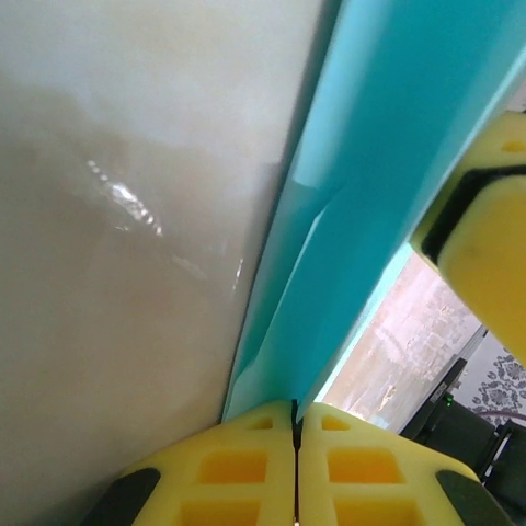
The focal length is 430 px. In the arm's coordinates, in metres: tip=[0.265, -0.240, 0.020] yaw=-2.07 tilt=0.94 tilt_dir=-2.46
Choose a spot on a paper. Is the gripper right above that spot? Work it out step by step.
Paper: pixel (389, 153)
Going straight down, the gripper lands at: (268, 402)
Gap right in the picture ≈ 0.013 m
Gap up in the picture ≈ 0.062 m
Picture right, in the arm's axes = (cos(yaw), sin(yaw)) = (cos(-2.07), sin(-2.07)) = (-0.479, -0.878)
Picture up, in the arm's axes = (-sin(yaw), cos(yaw)) = (0.878, -0.479)
Move = gap right · picture right + gap up · picture up = 0.013 · (-0.479, -0.878) + 0.062 · (0.878, -0.479) = (0.048, -0.041) m
Goal = tip + move = (0.265, -0.240) + (0.048, -0.041) = (0.313, -0.281) m
Distance to move = √(0.048² + (-0.041)²) = 0.063 m
Lined up (within 0.02 m)? 0.063 ≥ 0.02, so no
